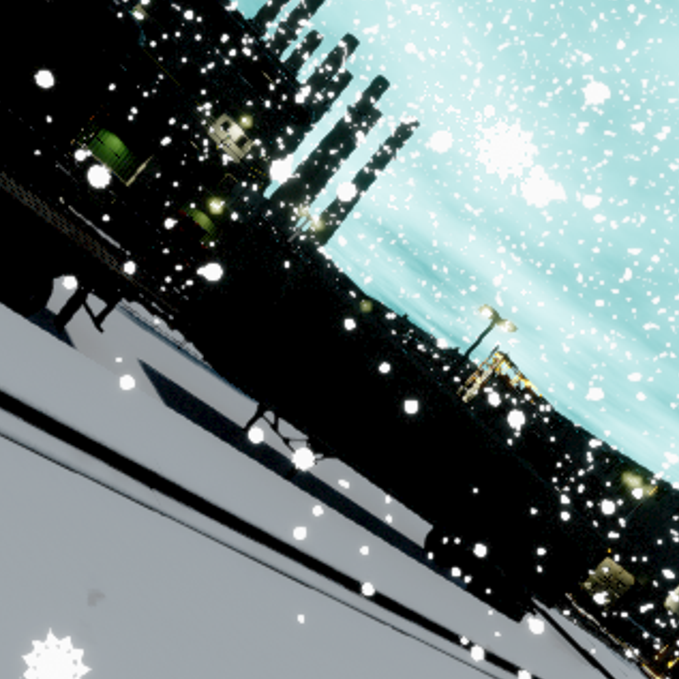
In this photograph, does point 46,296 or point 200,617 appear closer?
point 200,617

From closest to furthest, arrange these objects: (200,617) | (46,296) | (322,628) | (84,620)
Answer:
(84,620), (200,617), (322,628), (46,296)

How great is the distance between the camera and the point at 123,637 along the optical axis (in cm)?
507

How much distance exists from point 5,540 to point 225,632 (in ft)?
8.10

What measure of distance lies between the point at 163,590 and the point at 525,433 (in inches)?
2604

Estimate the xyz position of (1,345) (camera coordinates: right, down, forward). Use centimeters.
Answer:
(-391, 8, 741)

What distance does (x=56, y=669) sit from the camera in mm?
1673

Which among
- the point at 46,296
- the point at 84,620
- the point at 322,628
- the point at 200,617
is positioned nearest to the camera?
the point at 84,620

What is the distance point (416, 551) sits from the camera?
21.4m

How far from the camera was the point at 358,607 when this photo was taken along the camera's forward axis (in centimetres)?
1039

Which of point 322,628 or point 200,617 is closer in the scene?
point 200,617

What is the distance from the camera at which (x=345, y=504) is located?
19133 mm

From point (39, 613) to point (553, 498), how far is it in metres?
18.0

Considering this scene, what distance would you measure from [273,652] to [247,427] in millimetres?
10239

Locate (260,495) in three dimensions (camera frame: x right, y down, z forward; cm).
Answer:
(-129, 240, 1064)

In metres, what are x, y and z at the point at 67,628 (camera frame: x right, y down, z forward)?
(-1.90, 2.00, 4.60)

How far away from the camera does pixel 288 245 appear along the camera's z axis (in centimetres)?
1377

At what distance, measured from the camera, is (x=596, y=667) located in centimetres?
2802

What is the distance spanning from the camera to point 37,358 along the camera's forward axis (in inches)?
315

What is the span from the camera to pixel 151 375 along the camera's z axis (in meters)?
14.5

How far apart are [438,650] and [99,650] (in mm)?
8581

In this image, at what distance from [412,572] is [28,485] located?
34.5 ft
